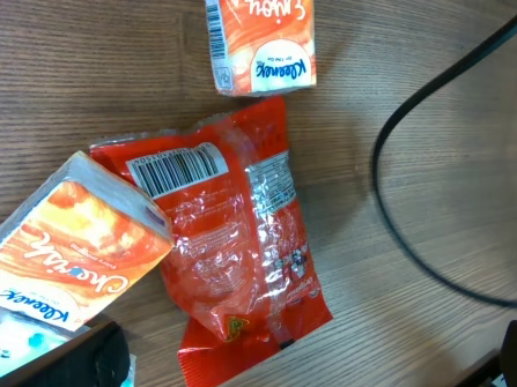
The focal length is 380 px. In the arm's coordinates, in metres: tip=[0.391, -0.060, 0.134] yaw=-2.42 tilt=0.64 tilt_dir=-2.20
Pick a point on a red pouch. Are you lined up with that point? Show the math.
Red pouch: at (213, 172)
Where the gripper would land, going straight down: (176, 216)
Offset right in the picture ≈ 0.021 m
Offset up in the picture ≈ 0.018 m
Picture right, in the arm's axes = (cos(yaw), sin(yaw)) = (cos(-2.42), sin(-2.42)) = (-0.751, -0.661)
Picture up, in the arm's axes = (-sin(yaw), cos(yaw)) = (0.661, -0.751)
Move = offset right × picture right + offset up × picture up = 0.021 × (-0.751, -0.661) + 0.018 × (0.661, -0.751) = (-0.004, -0.027) m
New position = tip + move = (0.391, -0.060) + (-0.004, -0.027) = (0.387, -0.087) m
Length of the move = √((-0.004)² + (-0.027)²) = 0.027 m
Lined up (within 0.02 m)? 0.027 ≥ 0.02, so no
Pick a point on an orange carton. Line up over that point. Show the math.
Orange carton: at (81, 240)
Where the gripper would land, going straight down: (176, 216)
Offset right in the picture ≈ -0.041 m
Offset up in the picture ≈ 0.000 m
Picture right, in the arm's axes = (cos(yaw), sin(yaw)) = (cos(-2.42), sin(-2.42)) = (-0.751, -0.661)
Picture up, in the arm's axes = (-sin(yaw), cos(yaw)) = (0.661, -0.751)
Move = offset right × picture right + offset up × picture up = -0.041 × (-0.751, -0.661) + 0.000 × (0.661, -0.751) = (0.031, 0.027) m
New position = tip + move = (0.391, -0.060) + (0.031, 0.027) = (0.422, -0.033) m
Length of the move = √(0.031² + 0.027²) = 0.041 m
Lined up before moving (within 0.02 m)? 0.041 ≥ 0.02, so no
